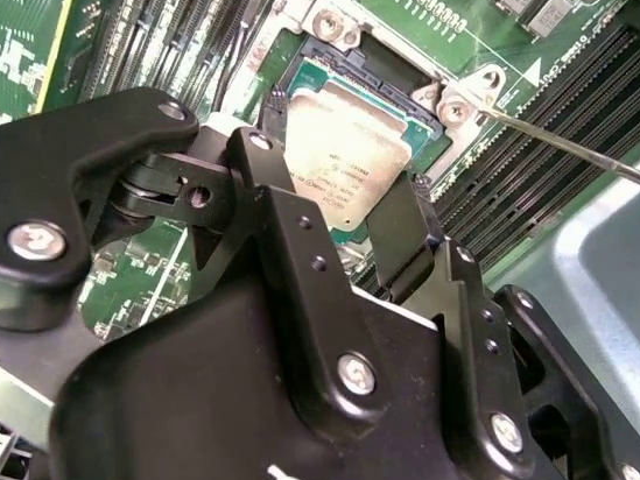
Going straight from the thin locking lever near <589, 155> to the surface at <624, 426> covers 5.9cm.
The estimated depth of the surface at <26, 205> from the camera is 6.5cm.
Straight-line distance, the surface at <477, 358> to the surface at <26, 205>: 8.0cm.
Looking through the camera, the surface at <561, 319> is about 15.9cm away.
